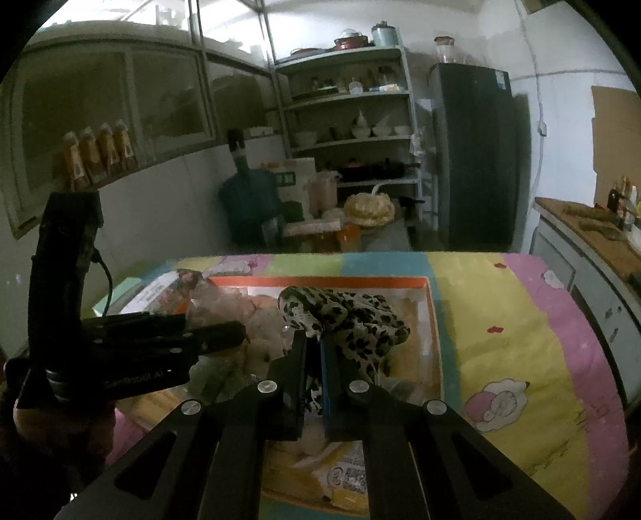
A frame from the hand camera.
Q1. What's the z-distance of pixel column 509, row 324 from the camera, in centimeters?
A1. 20.1

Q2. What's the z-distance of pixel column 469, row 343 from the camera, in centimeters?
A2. 19.9

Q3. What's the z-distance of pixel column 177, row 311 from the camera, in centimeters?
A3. 28.5

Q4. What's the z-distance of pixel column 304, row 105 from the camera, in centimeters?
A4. 156.0

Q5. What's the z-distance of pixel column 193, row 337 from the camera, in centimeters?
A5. 13.8

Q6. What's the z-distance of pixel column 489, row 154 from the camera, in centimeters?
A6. 125.4

